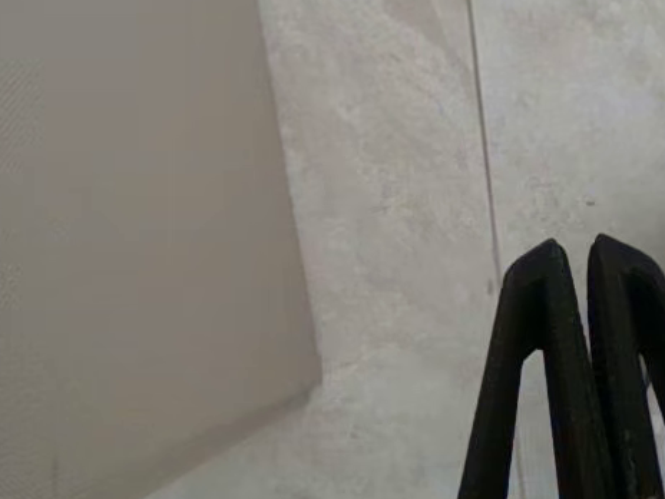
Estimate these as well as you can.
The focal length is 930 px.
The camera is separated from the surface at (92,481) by 12.7 in.
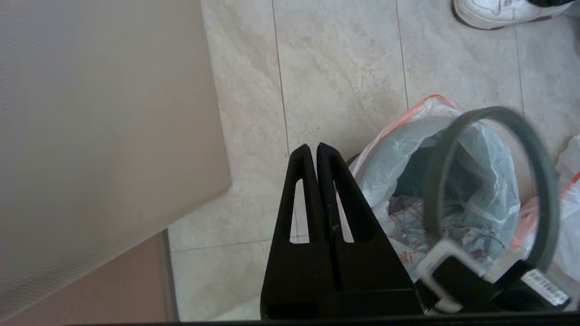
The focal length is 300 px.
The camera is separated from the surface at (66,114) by 7.8 in.
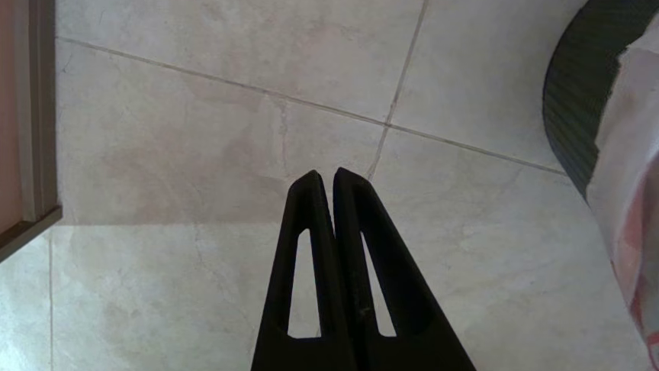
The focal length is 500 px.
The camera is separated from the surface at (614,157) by 6.9 in.
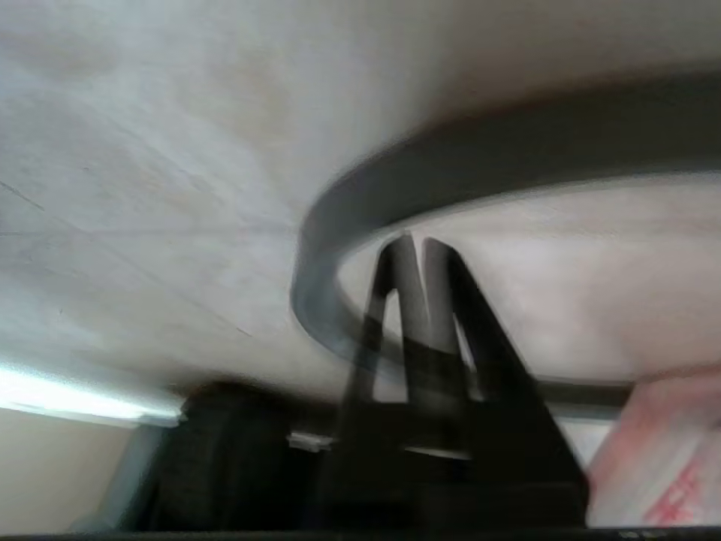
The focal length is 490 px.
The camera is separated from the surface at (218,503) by 16.9 in.
